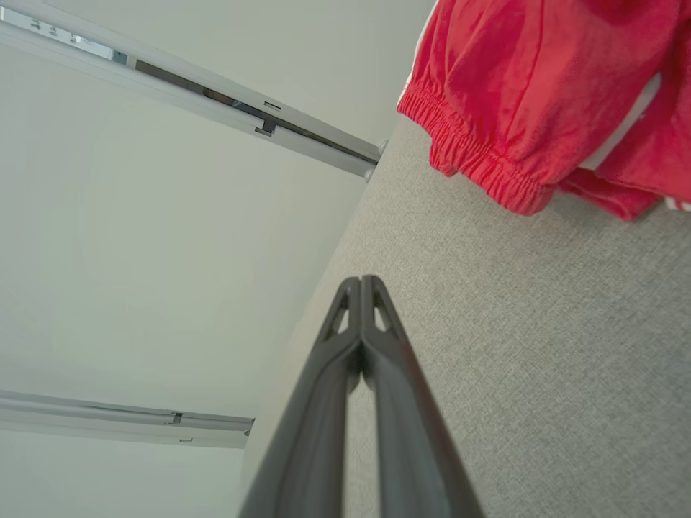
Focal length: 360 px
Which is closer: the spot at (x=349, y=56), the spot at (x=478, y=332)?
spot at (x=478, y=332)
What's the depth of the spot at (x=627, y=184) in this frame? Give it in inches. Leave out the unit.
5.6
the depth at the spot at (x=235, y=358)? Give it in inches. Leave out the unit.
43.8
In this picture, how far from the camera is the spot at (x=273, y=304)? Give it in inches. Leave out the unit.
40.1
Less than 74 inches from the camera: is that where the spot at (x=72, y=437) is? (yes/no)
Yes.
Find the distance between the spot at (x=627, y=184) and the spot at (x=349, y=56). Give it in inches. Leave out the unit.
26.4
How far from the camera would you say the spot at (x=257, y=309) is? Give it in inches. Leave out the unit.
40.1
